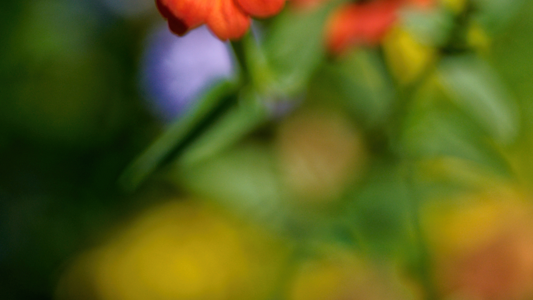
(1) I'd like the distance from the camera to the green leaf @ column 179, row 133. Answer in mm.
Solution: Maybe 228 mm.
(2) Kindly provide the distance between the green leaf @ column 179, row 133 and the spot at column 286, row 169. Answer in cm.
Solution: Roughly 11.2 cm.
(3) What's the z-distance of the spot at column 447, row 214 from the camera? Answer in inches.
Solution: Approximately 14.4 in.
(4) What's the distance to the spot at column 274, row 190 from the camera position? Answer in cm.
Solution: 32.3 cm or so.
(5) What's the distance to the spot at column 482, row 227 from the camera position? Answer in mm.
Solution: Close to 356 mm.
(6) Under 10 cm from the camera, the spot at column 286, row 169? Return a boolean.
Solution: False
